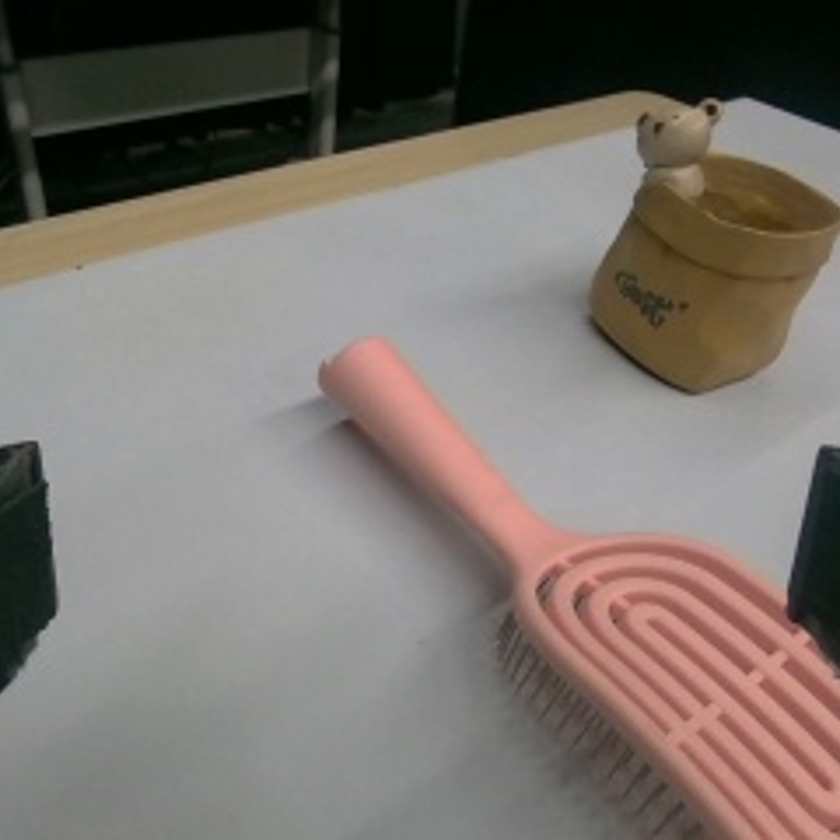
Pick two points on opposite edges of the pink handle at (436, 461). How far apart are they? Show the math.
Real size ~ 2.2 cm
Opposite edges: (416, 482), (463, 435)
Apparent size = sqrt((463 - 416)**2 + (482 - 435)**2) = 66 px
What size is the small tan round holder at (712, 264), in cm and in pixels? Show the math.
Real size ~ 10.1 cm
Opposite edges: (657, 373), (761, 166)
Apparent size = sqrt((761 - 657)**2 + (373 - 166)**2) = 232 px
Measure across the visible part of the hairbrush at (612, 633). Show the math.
Real size ~ 6.5 cm
Opposite edges: (537, 702), (709, 547)
Apparent size = sqrt((709 - 537)**2 + (702 - 547)**2) = 232 px
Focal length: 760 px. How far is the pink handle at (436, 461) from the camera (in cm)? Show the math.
Distance from the camera = focal length * real size / apparent size = 760 * 2.2 / 66 = 25.3 cm
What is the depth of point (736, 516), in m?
0.28
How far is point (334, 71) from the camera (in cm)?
185.3
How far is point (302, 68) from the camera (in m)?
1.87
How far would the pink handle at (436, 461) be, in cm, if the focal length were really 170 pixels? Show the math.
Distance from the camera = focal length * real size / apparent size = 170 * 2.2 / 66 = 5.7 cm
